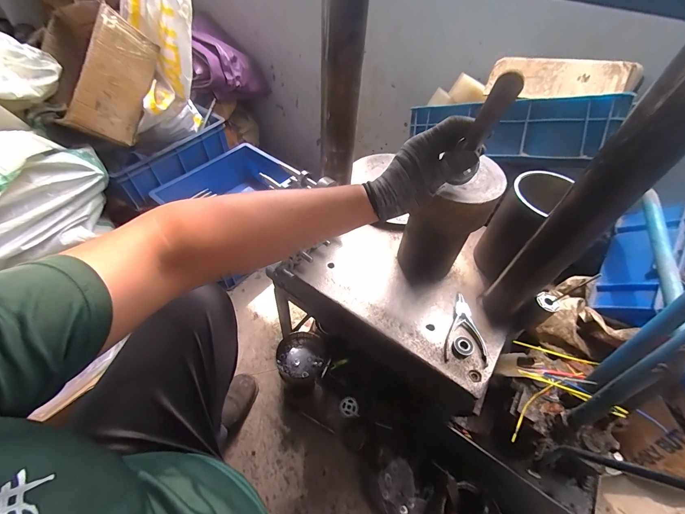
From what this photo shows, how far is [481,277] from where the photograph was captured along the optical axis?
0.64 m

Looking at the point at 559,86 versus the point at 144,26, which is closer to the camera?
the point at 559,86

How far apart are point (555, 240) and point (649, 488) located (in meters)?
0.86

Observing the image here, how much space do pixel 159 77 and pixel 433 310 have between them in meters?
0.97

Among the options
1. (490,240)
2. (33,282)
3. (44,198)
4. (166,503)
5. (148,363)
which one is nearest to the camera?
(33,282)

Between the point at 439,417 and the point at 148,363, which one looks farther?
the point at 439,417

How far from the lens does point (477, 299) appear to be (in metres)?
0.60

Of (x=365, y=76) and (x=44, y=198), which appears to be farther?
(x=365, y=76)

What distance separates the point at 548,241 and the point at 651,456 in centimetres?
76.1

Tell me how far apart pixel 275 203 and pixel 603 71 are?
27.37 inches

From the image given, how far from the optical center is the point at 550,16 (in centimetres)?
80.0

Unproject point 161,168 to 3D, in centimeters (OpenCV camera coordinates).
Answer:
(-56.8, -27.9, 97.6)

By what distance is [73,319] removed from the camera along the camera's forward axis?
242mm

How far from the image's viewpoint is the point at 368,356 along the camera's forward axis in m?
0.95

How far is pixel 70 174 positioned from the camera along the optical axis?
779 millimetres

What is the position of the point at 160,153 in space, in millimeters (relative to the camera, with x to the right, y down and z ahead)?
(-559, -318, 956)

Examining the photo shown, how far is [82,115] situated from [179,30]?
12.81 inches

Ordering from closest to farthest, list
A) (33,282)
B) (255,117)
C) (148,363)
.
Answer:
1. (33,282)
2. (148,363)
3. (255,117)

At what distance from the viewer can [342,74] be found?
0.47m

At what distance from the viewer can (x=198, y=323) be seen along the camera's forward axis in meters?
0.49

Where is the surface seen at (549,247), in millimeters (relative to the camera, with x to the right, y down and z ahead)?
(296, -13, 443)

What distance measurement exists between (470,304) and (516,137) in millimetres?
368

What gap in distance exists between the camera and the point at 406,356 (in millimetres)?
920
